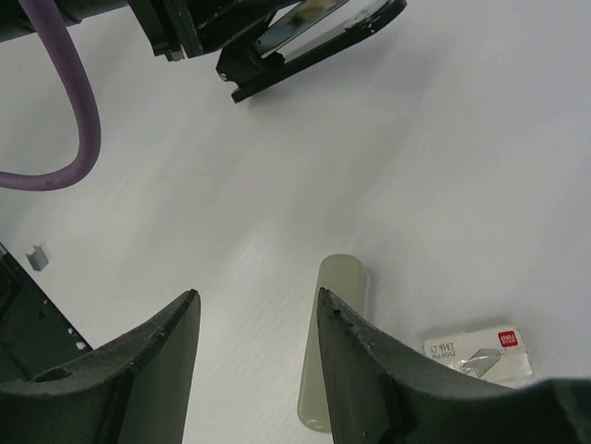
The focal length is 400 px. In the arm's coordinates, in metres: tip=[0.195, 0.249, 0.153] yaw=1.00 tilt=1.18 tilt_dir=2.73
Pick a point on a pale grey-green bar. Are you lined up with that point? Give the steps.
Pale grey-green bar: pixel (342, 276)
Spot straight below the gripper: (331, 325)
Error right in the picture ≈ 0.015 m
Error up in the picture ≈ 0.026 m
Picture right, in the arm's axes = (cos(yaw), sin(yaw)) = (cos(1.00), sin(1.00)) = (0.540, 0.841)
Picture up, in the arm's axes = (-sin(yaw), cos(yaw)) = (-0.841, 0.540)
Move = error right · picture right + error up · picture up = 0.015 · (0.540, 0.841) + 0.026 · (-0.841, 0.540) = (-0.014, 0.027) m
Target = tip + move = (0.195, 0.249) + (-0.014, 0.027) = (0.181, 0.276) m
Length of the move = √((-0.014)² + 0.027²) = 0.030 m
Lined up (within 0.02 m)? 0.030 ≥ 0.02, so no
